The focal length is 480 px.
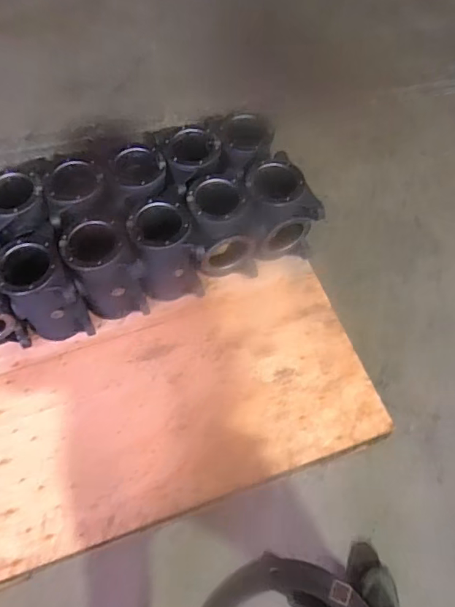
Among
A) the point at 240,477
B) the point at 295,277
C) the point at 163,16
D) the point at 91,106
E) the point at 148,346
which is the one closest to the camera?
the point at 240,477

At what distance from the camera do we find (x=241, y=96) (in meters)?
2.273

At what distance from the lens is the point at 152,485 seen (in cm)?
119.3

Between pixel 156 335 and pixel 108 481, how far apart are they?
1.341ft

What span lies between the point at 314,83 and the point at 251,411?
183.1cm

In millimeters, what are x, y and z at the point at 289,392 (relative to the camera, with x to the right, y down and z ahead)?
(171, 243, 1329)

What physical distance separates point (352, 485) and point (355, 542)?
147 mm

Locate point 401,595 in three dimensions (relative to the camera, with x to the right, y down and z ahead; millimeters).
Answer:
(448, 751, 1244)

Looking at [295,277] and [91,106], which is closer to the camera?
[295,277]

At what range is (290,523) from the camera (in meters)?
1.225

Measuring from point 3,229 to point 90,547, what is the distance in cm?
82.0

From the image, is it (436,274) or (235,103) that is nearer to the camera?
(436,274)

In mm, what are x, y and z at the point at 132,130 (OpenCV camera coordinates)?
(-390, -708, 1980)

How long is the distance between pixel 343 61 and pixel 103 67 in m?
1.178

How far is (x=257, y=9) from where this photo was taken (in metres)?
2.543

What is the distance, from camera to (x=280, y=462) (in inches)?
48.84

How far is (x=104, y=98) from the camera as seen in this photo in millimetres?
2027

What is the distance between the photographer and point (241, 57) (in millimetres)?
2420

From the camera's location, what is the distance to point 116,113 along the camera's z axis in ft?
6.591

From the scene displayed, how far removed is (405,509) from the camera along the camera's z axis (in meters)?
1.357

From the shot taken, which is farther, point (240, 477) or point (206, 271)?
point (206, 271)

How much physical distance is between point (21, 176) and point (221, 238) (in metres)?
0.559

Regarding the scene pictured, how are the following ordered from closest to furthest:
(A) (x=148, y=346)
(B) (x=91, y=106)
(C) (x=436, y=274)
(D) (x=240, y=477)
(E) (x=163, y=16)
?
1. (D) (x=240, y=477)
2. (A) (x=148, y=346)
3. (C) (x=436, y=274)
4. (B) (x=91, y=106)
5. (E) (x=163, y=16)
